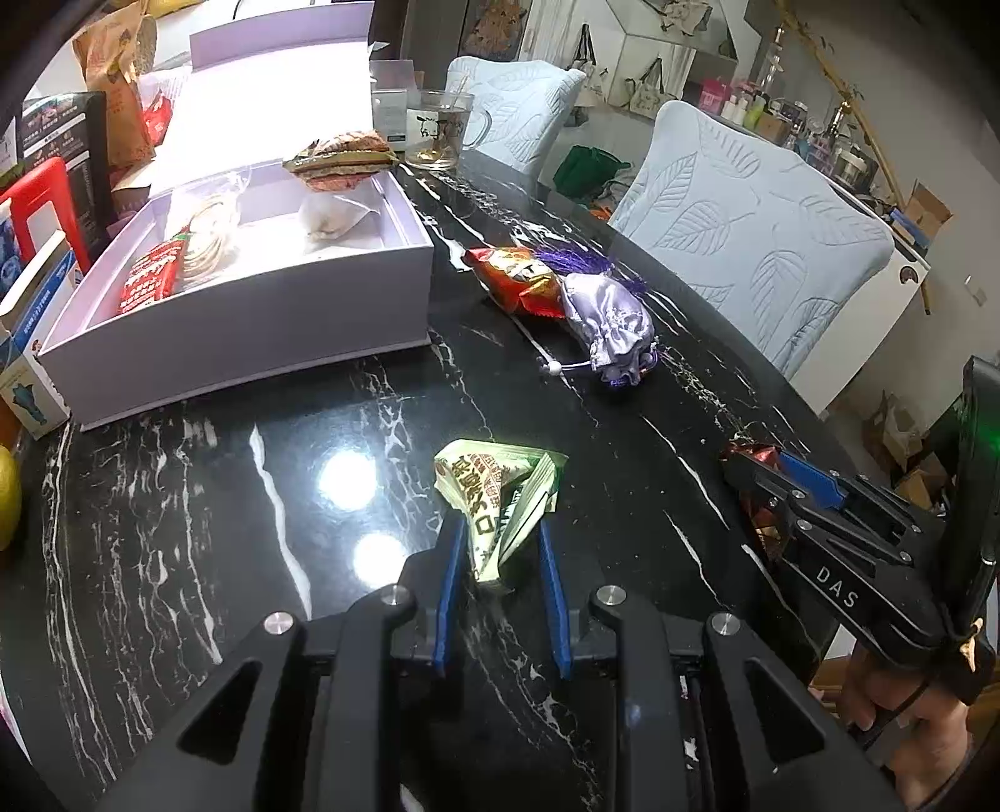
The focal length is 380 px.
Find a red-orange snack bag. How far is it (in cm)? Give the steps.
Location: (513, 282)
Edges: (496, 303), (540, 259)
Size in pixels = sqrt((540 - 496)**2 + (303 - 259)**2) = 62 px
Actual size ~ 3.7 cm
Distance from the camera = focal length * actual size / size in pixels = 380 * 3.7 / 62 = 22.7 cm
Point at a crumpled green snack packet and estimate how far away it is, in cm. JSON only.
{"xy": [494, 494], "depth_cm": 11.8}
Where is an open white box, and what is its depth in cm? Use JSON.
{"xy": [250, 325], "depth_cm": 14.3}
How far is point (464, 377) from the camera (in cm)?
18.9
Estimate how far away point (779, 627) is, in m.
0.127
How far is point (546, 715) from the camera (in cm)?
10.1
